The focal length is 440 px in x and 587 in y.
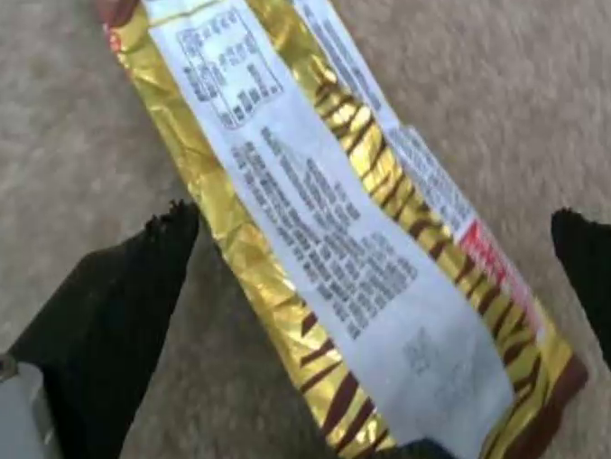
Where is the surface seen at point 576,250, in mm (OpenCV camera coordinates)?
(70, 4, 109)

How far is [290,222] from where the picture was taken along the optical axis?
0.129m

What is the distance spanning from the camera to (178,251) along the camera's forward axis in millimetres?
116

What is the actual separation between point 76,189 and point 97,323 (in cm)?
7.0

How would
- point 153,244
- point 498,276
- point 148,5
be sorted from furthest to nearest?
point 148,5 > point 498,276 > point 153,244

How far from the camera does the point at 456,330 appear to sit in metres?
0.118

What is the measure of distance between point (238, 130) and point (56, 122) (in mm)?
57

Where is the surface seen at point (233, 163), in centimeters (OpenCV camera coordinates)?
(-2.1, -1.5, 13.4)

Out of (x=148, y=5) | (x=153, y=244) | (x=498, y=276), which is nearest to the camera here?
(x=153, y=244)

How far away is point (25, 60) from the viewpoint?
0.148 meters

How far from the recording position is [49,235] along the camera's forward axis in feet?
0.437

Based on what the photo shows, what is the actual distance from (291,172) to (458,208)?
5.4cm

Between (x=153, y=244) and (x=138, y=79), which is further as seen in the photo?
(x=138, y=79)

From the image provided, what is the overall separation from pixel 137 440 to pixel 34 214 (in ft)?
0.192

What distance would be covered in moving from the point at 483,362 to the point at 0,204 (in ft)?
0.464

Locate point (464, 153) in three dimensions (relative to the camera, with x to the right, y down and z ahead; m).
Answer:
(0.057, -0.020, 0.153)

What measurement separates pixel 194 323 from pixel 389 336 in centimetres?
5.6

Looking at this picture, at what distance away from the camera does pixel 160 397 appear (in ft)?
0.407

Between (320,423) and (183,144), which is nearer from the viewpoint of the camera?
(320,423)

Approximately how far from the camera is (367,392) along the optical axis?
109mm

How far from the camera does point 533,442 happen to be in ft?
0.372

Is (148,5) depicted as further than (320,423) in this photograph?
Yes

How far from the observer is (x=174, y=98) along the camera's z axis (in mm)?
140
